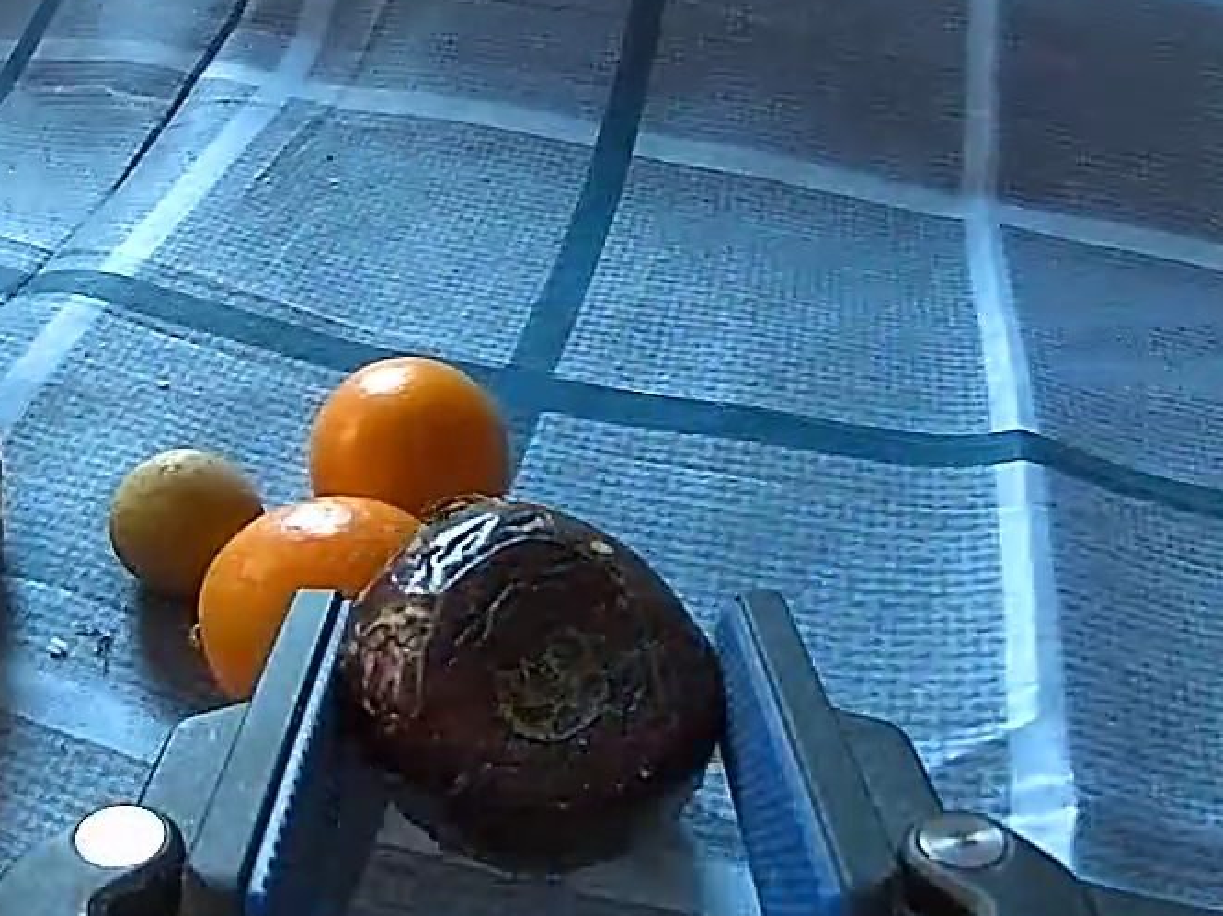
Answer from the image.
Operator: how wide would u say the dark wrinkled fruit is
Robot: roughly 3.7 cm
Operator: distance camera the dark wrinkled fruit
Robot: roughly 10.3 cm
